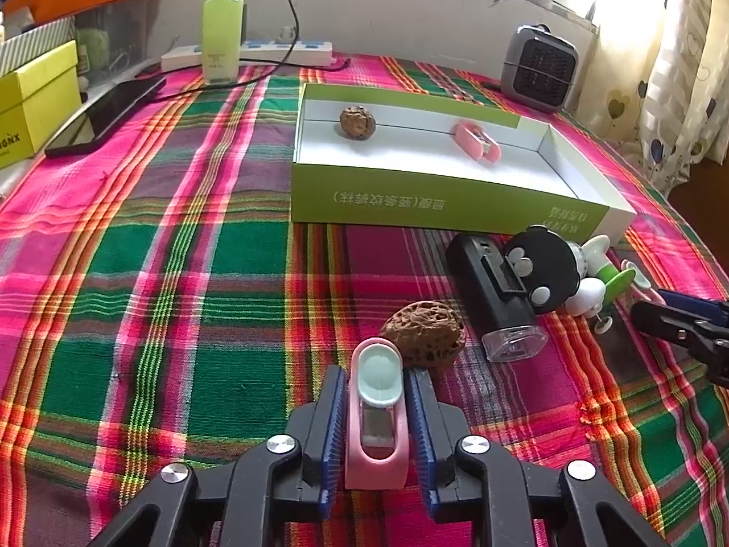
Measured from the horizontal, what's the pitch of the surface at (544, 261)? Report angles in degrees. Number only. 51
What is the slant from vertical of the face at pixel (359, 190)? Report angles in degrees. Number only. 1
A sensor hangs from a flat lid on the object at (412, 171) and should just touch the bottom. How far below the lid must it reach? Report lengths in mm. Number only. 35
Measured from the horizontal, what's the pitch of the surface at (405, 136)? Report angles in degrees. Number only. 3
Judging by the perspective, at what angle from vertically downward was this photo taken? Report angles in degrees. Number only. 44
